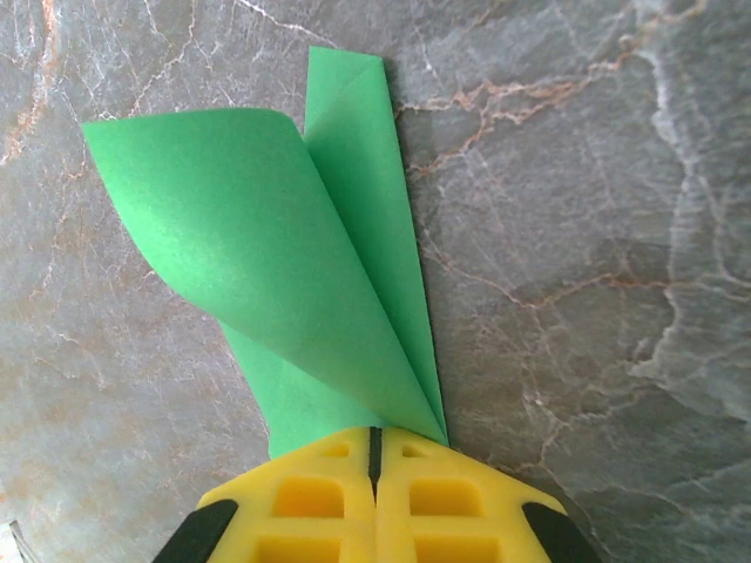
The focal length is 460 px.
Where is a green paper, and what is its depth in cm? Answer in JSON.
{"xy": [220, 196], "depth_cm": 5.9}
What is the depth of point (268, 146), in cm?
6.3
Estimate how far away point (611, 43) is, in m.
0.052
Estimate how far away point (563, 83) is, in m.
0.056
